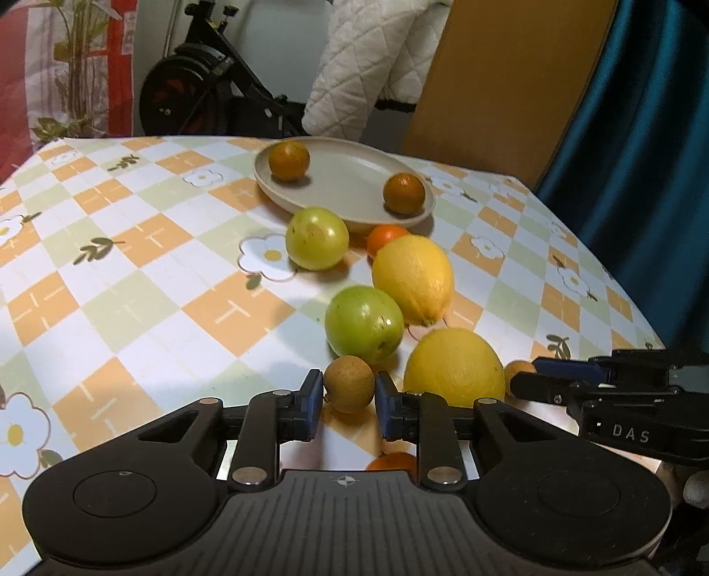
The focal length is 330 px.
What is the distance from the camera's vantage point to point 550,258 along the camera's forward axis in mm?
377

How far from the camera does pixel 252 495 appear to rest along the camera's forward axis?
53 mm

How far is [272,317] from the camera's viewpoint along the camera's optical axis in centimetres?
21.5

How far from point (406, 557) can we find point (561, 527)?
28 millimetres

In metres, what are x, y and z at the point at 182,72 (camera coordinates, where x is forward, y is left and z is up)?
(0.874, 0.589, 0.816)

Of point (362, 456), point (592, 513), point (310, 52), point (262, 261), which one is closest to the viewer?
point (592, 513)

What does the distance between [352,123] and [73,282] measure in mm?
747

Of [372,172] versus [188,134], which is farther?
[188,134]

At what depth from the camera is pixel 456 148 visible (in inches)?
24.67

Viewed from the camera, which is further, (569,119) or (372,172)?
(569,119)

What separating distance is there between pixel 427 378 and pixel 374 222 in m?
0.151

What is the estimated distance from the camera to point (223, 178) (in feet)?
1.058

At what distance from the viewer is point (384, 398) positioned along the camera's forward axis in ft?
0.402

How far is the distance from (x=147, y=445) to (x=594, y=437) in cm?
17.9

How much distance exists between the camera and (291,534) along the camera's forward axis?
0.044 metres

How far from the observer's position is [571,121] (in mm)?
497

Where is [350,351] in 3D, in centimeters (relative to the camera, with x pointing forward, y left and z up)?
(18.2, -0.2, -2.8)

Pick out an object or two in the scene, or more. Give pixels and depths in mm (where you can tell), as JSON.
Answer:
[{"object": "green fruit", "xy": [364, 324], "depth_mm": 180}, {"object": "beige plate", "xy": [346, 177], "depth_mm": 366}, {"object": "small mandarin", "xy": [388, 235]}, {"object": "big lemon", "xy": [454, 375], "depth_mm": 153}, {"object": "blue curtain", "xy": [643, 155]}, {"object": "small brown fruit", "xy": [348, 383], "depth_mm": 149}]
